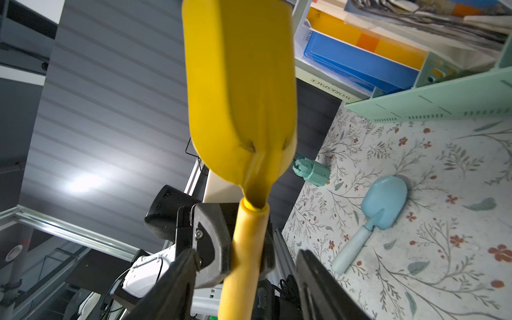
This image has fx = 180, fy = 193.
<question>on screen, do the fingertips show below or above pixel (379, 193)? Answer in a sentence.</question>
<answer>The fingertips appear below pixel (379, 193) in the picture.</answer>
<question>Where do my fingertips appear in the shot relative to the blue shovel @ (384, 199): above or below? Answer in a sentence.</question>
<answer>The fingertips appear below the blue shovel @ (384, 199) in the shot.</answer>
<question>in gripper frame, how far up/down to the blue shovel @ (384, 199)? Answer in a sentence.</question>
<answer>For the arm to point straight at the blue shovel @ (384, 199), its up/down shift in the end effector's frame is 11.7 cm down.</answer>
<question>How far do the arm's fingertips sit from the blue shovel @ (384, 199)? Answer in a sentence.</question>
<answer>Measured at the fingertips, my distance to the blue shovel @ (384, 199) is 33.0 cm.</answer>
